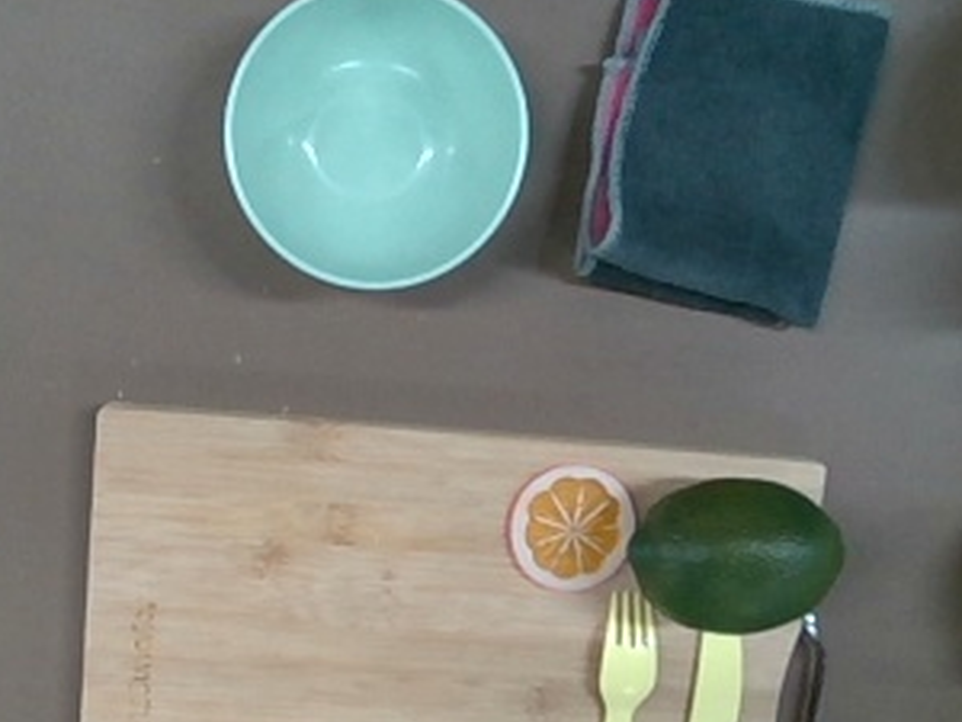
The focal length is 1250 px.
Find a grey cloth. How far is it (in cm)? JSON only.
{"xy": [735, 133], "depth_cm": 52.5}
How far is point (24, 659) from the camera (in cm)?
57.7
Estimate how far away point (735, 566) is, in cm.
50.6
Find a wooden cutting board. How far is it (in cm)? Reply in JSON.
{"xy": [379, 662], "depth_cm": 57.1}
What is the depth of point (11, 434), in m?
0.559
